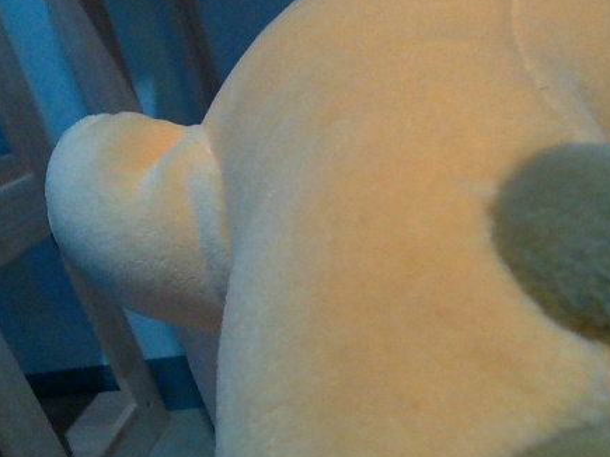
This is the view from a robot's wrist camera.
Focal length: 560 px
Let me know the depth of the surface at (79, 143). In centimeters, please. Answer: approximately 12.3 cm
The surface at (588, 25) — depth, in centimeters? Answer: approximately 9.6 cm
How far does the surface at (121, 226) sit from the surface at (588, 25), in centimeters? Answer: approximately 9.4 cm
